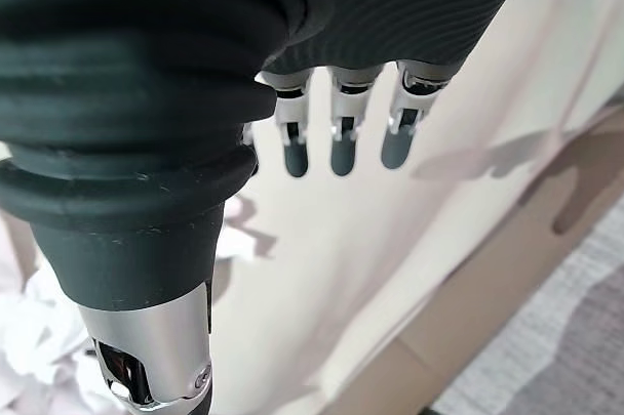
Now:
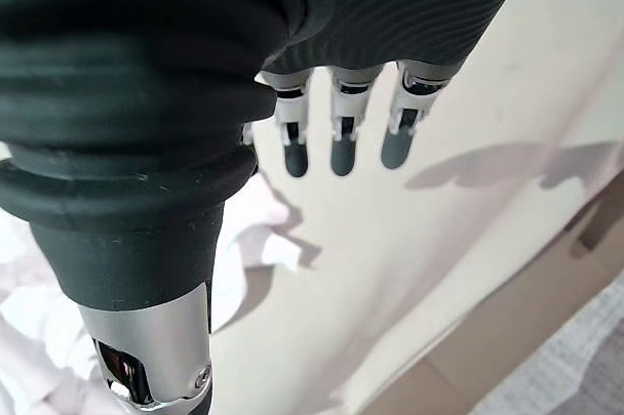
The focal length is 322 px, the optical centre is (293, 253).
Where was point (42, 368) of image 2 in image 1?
[5, 375]
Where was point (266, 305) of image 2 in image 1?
[229, 297]
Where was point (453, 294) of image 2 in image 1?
[417, 274]
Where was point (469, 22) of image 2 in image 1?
on the gripper
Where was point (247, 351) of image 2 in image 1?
[215, 344]
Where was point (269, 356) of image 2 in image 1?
[237, 346]
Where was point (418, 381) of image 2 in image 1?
[392, 361]
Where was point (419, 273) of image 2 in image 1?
[379, 254]
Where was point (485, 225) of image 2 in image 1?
[440, 204]
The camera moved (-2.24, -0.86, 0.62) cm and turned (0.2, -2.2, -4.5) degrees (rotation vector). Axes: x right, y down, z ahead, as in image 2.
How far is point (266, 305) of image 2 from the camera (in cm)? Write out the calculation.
In image 1: (229, 297)
Lens distortion: small
Corrected for the turn = (229, 297) rotated by (-0.2, 2.2, 4.5) degrees = (238, 293)
Shift in x = 238 − 266 = -28 px
Pixels from centre = 238 − 293 = -55 px
Depth = (focal length × move right − pixels from centre × move ahead) ÷ shift = (322 × (-2.24) − (-55) × 0.62) ÷ (-28) = (-721.28 − (-34.1)) ÷ (-28) = -687.18 ÷ (-28) = 24.5 cm
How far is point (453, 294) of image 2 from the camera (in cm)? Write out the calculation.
In image 1: (417, 274)
Lens distortion: small
Corrected for the turn = (417, 274) rotated by (-0.2, 2.2, 4.5) degrees = (429, 286)
Shift in x = 429 − 453 = -24 px
Pixels from centre = 429 − 293 = 136 px
Depth = (focal length × move right − pixels from centre × move ahead) ÷ shift = (322 × (-2.24) − 136 × 0.62) ÷ (-24) = (-721.28 − 84.32) ÷ (-24) = -805.6 ÷ (-24) = 33.6 cm
